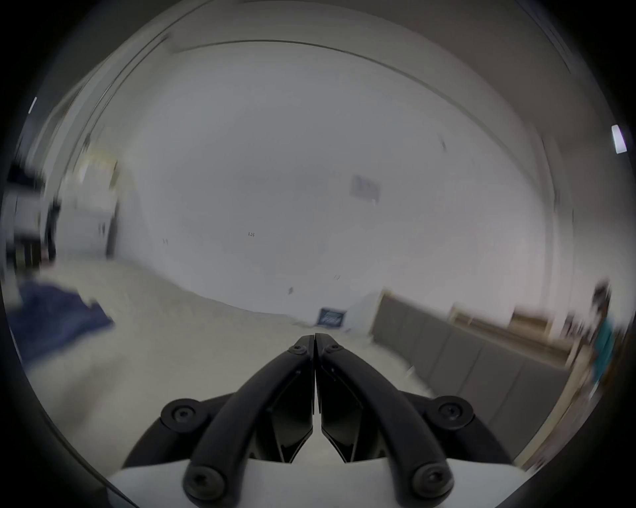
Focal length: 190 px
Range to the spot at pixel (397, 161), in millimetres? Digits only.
1327
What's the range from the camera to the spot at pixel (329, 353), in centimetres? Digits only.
8.1
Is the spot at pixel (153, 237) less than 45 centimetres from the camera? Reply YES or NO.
NO
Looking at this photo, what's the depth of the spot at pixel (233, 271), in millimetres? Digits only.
1128
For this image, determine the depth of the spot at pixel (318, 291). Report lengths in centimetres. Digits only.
122.9
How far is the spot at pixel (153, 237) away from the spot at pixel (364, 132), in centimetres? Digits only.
178.9
